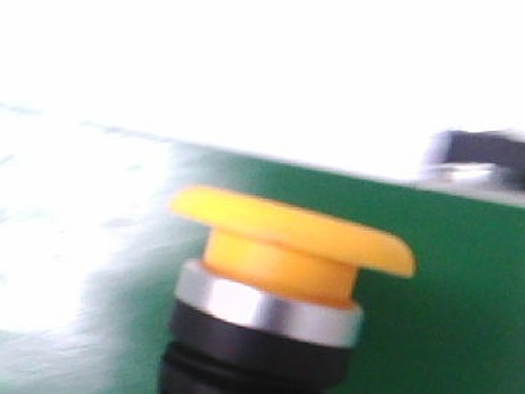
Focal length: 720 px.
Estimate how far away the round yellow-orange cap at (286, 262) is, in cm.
10.8
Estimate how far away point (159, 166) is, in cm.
19.7
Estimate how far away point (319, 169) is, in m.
0.199
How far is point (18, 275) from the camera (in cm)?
19.5
